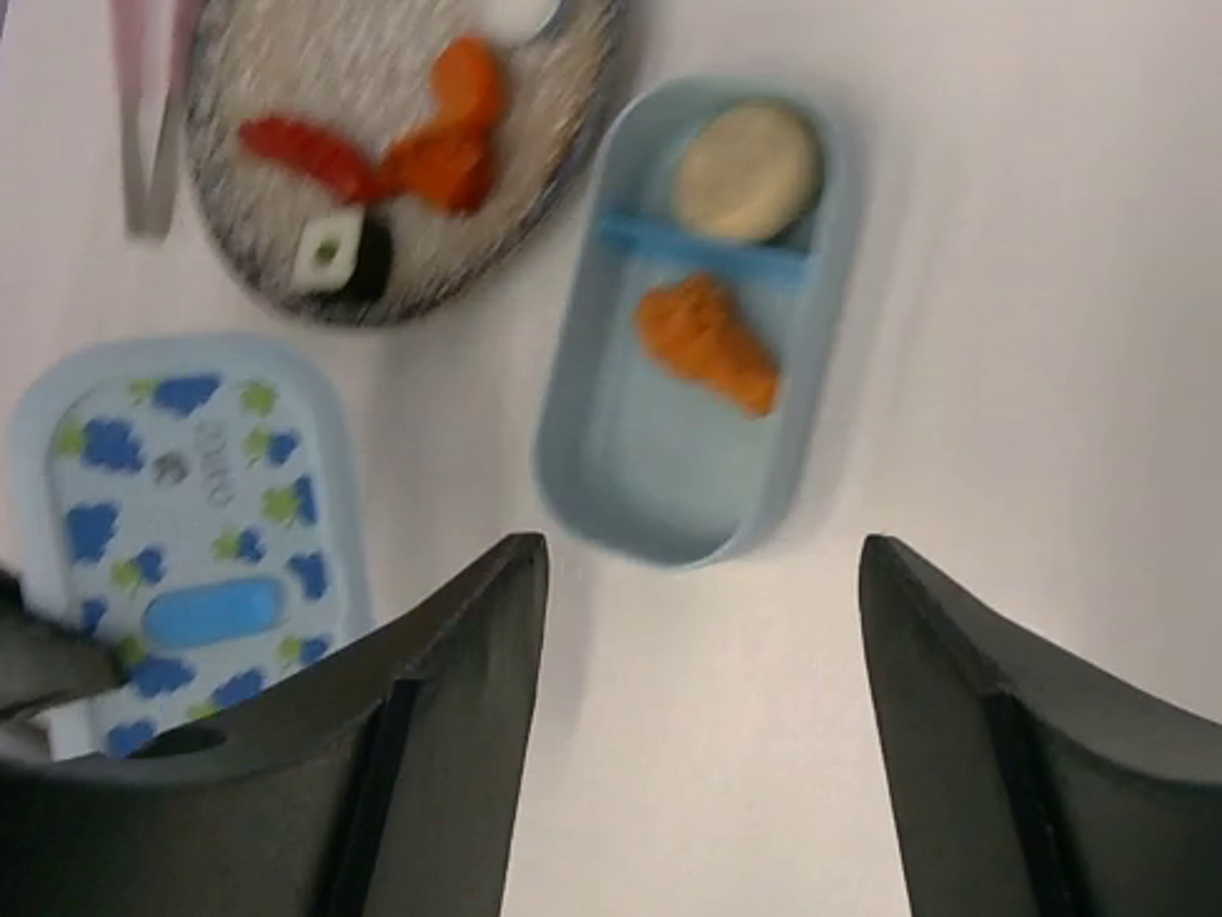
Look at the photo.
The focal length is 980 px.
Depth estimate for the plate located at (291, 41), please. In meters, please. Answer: ~0.517 m
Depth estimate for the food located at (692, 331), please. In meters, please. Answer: ~0.380 m
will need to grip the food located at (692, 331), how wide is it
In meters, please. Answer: ~0.032 m
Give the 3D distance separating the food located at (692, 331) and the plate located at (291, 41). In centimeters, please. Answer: ~30.5 cm
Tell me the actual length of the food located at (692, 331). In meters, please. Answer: ~0.063 m
